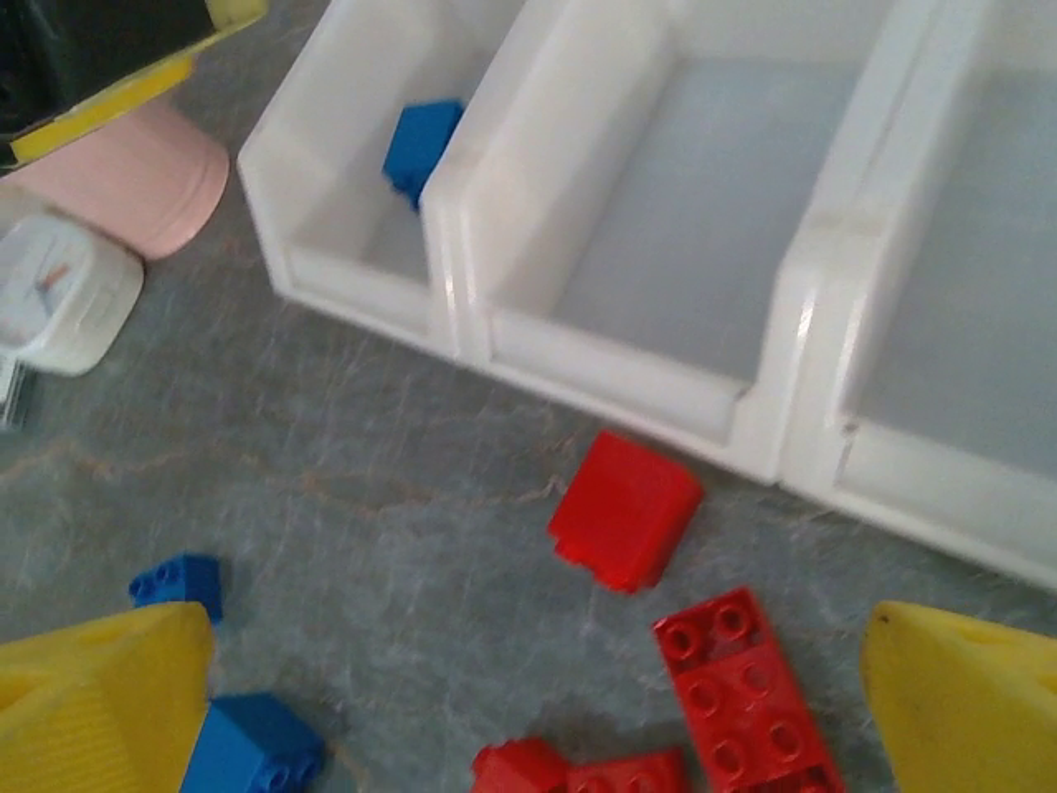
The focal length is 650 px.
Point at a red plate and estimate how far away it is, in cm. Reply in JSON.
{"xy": [744, 686], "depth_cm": 17.7}
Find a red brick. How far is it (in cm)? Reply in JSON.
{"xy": [625, 508], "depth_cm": 19.9}
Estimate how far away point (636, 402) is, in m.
0.204
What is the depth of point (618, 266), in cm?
26.5
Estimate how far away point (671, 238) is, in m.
0.259
